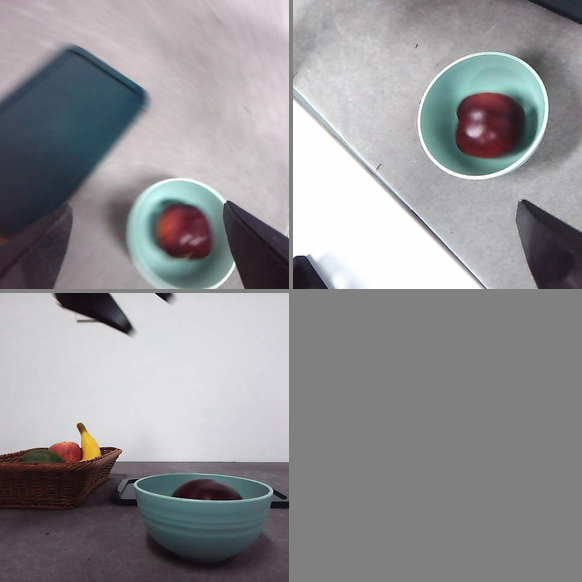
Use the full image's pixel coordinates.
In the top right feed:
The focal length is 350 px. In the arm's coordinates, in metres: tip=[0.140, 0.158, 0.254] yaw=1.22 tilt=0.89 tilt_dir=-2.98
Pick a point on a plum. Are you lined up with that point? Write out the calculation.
Plum: pixel (488, 125)
Where the gripper would land if lowered vertically: (538, 248)
Offset right in the picture ≈ -0.018 m
Offset up in the picture ≈ 0.099 m
Picture right, in the arm's axes = (cos(yaw), sin(yaw)) = (cos(1.22), sin(1.22)) = (0.344, 0.939)
Picture up, in the arm's axes = (-sin(yaw), cos(yaw)) = (-0.939, 0.344)
Move = offset right * picture right + offset up * picture up = -0.018 * (0.344, 0.939) + 0.099 * (-0.939, 0.344) = (-0.099, 0.017) m
Target = tip + move = (0.140, 0.158) + (-0.099, 0.017) = (0.041, 0.175) m
Length of the move = sqrt((-0.099)^2 + 0.017^2) = 0.100 m
Lined up (within 0.02 m)? 0.100 >= 0.02, so no
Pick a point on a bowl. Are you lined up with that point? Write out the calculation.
Bowl: pixel (491, 68)
Where the gripper would land if lowered vertically: (538, 248)
Offset right in the picture ≈ -0.016 m
Offset up in the picture ≈ 0.164 m
Picture right, in the arm's axes = (cos(yaw), sin(yaw)) = (cos(1.22), sin(1.22)) = (0.344, 0.939)
Picture up, in the arm's axes = (-sin(yaw), cos(yaw)) = (-0.939, 0.344)
Move = offset right * picture right + offset up * picture up = -0.016 * (0.344, 0.939) + 0.164 * (-0.939, 0.344) = (-0.160, 0.041) m
Target = tip + move = (0.140, 0.158) + (-0.160, 0.041) = (-0.020, 0.199) m
Length of the move = sqrt((-0.160)^2 + 0.041^2) = 0.165 m
Lined up (within 0.02 m)? 0.165 >= 0.02, so no
